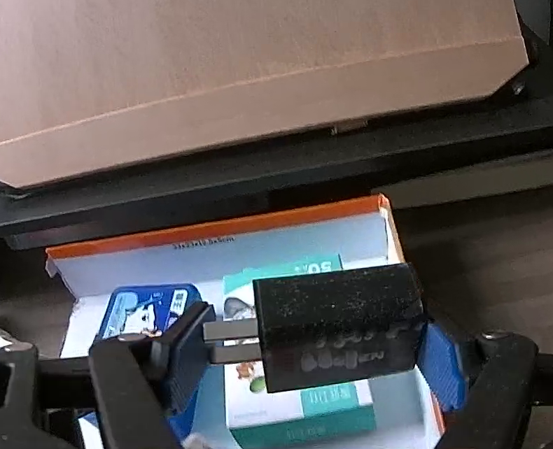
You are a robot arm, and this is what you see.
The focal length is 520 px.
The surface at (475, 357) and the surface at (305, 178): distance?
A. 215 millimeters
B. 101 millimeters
A
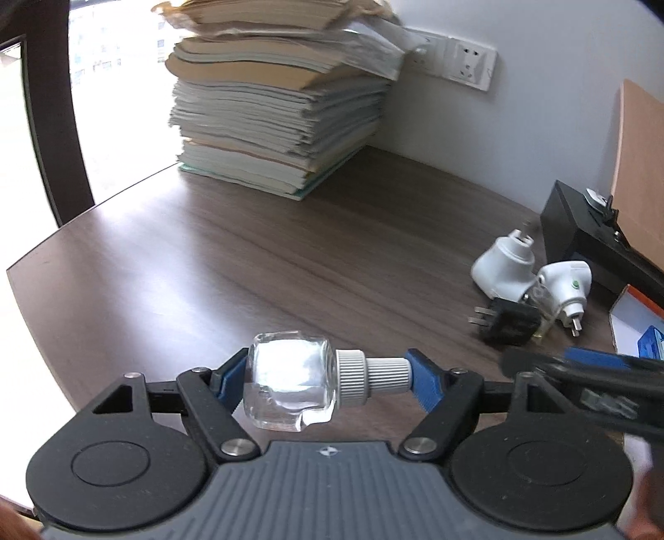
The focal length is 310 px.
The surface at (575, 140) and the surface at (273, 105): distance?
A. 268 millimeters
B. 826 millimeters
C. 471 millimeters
C
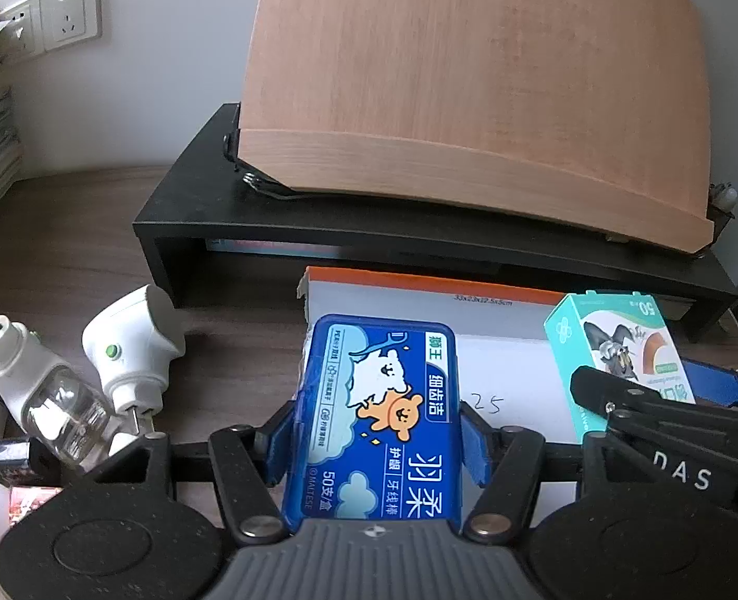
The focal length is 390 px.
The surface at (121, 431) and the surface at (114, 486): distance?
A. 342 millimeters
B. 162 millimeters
B
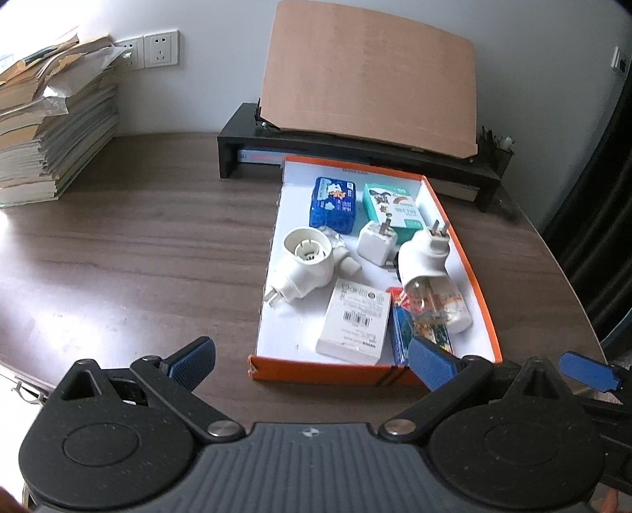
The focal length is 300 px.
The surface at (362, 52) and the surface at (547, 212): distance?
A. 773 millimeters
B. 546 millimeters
A
